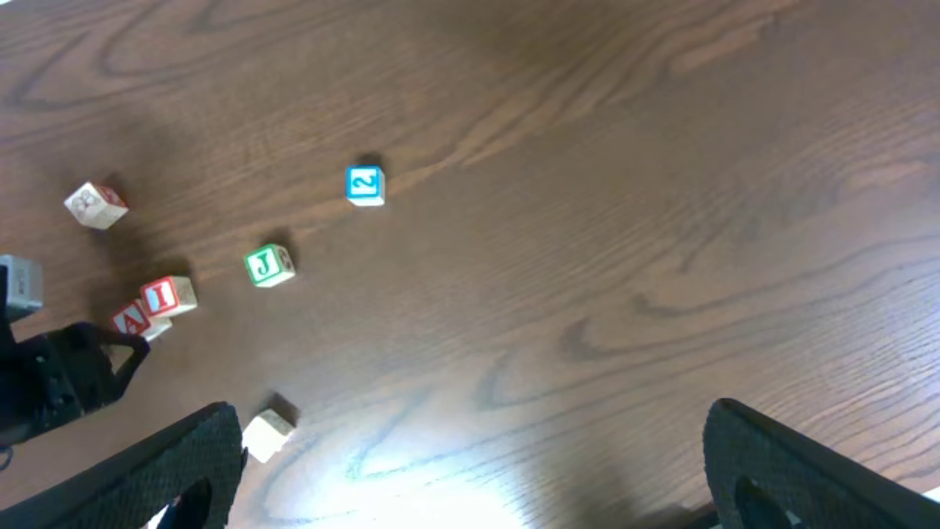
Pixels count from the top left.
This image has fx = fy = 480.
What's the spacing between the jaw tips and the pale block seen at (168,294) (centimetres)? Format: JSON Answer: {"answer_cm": 42.7}
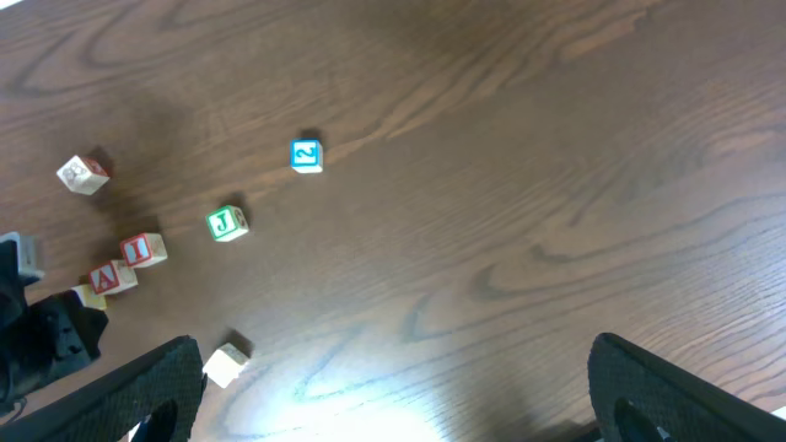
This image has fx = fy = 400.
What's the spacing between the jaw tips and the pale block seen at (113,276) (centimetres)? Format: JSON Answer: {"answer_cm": 44.6}
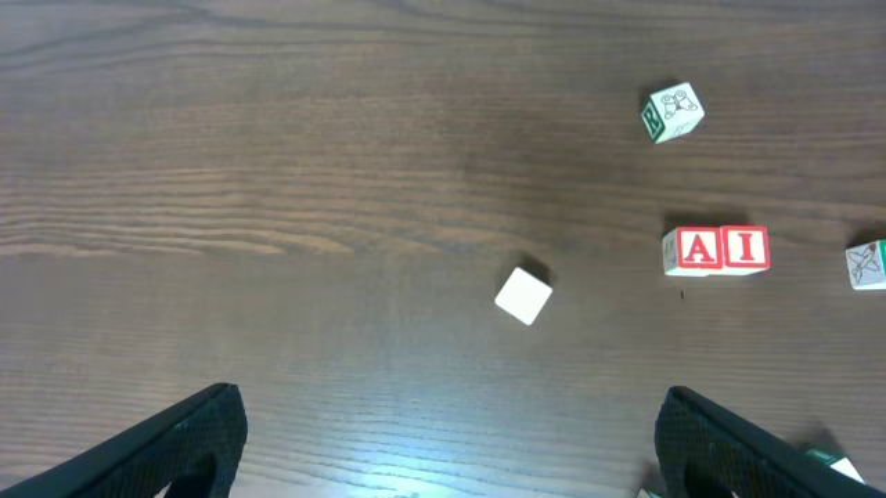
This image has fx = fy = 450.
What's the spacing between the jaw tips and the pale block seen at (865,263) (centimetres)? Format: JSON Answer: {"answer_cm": 36.0}
